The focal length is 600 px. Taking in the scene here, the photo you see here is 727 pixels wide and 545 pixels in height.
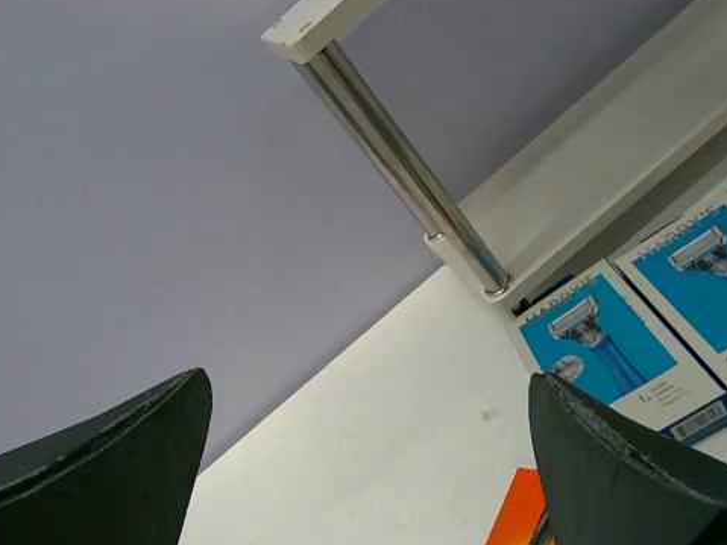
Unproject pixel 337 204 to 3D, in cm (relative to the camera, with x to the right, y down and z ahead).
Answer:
(-3.0, -7.9, 71.2)

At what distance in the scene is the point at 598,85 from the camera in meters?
0.703

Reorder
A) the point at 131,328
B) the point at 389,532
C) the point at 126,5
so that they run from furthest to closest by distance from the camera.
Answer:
the point at 131,328, the point at 126,5, the point at 389,532

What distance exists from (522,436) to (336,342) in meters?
0.328

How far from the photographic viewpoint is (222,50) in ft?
2.044

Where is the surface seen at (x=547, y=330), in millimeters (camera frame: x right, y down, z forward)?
(164, 52, 525)

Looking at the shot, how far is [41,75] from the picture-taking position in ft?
1.930

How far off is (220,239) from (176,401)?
582 mm

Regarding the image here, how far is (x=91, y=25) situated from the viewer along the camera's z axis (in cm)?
58.5

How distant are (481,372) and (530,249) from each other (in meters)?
0.131

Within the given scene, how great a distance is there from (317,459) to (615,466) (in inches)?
23.77

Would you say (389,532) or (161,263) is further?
(161,263)

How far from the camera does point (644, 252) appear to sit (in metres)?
0.516

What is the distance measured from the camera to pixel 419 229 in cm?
75.2

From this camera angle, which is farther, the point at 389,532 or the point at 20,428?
the point at 20,428

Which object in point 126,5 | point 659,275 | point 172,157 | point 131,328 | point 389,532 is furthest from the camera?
point 131,328

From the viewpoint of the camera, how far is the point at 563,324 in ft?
1.702

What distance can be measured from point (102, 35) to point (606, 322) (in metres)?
0.533

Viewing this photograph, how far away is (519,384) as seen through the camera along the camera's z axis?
547mm

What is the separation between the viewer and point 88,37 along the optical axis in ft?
1.928

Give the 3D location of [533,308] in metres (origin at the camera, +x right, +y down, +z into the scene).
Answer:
(0.160, 0.034, 0.555)

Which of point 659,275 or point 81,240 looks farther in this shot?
point 81,240

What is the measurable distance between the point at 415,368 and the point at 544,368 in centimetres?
19.2
